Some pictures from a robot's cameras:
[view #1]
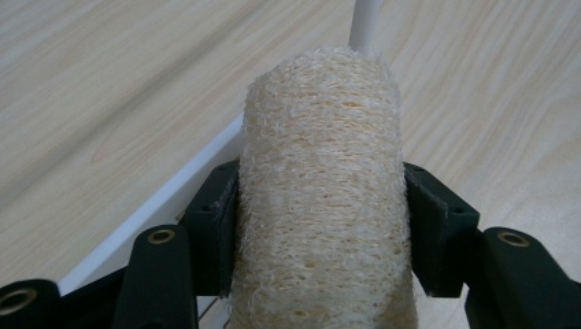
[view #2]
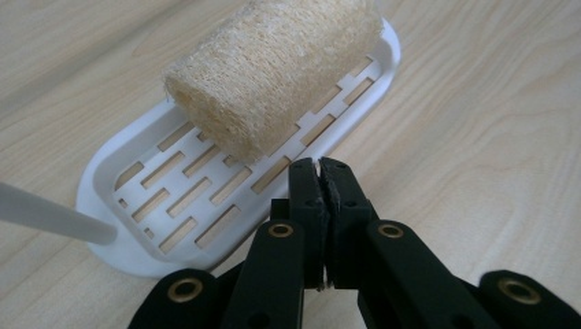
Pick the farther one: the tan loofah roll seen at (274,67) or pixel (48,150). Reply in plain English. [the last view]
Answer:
Farther: pixel (48,150)
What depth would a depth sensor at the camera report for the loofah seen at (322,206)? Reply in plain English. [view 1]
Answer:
Looks like 2.3 inches.
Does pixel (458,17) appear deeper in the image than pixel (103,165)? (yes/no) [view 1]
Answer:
yes
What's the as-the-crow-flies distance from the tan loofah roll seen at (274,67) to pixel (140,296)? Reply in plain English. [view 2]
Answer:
Roughly 3.9 inches.
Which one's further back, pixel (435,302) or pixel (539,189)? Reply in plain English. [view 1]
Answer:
Pixel (539,189).
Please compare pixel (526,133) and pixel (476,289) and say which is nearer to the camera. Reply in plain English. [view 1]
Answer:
Pixel (476,289) sits closer.
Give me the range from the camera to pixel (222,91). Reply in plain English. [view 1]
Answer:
I'd say 6.3 inches.
